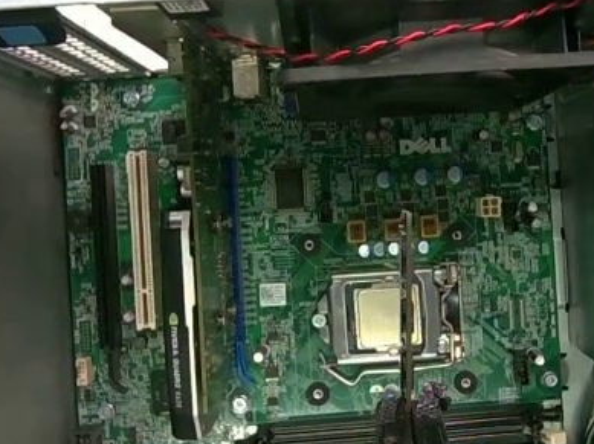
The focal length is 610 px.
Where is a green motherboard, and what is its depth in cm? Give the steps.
Location: (297, 205)
Opposite edges: (73, 295), (553, 265)
Size in pixels = √((553 - 73)² + (295 - 265)²) = 481 px
Physical size ≈ 24.3 cm
Distance from the camera = focal length · physical size / size in pixels = 610 · 24.3 / 481 = 30.8 cm
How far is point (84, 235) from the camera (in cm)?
30.0
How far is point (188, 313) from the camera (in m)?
0.232
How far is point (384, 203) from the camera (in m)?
0.307
